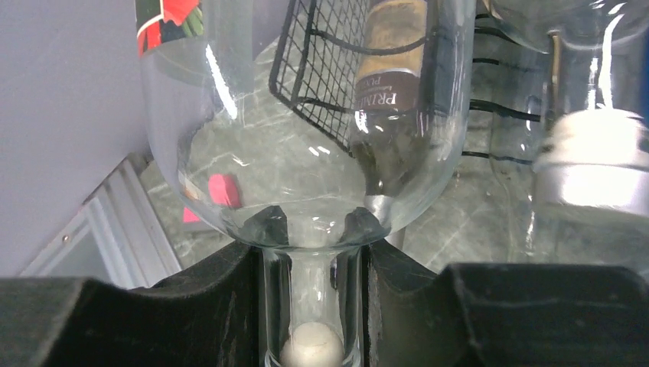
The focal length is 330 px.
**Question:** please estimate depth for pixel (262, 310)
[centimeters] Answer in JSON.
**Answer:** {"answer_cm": 10.2}

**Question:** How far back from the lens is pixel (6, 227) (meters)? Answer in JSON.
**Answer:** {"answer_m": 0.382}

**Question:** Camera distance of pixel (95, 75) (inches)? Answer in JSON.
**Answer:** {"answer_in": 12.4}

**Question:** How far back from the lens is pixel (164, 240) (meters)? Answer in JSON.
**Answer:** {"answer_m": 0.366}

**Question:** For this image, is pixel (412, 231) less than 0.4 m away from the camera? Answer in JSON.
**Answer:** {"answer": true}

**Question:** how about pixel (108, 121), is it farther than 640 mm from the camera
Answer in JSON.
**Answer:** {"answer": false}

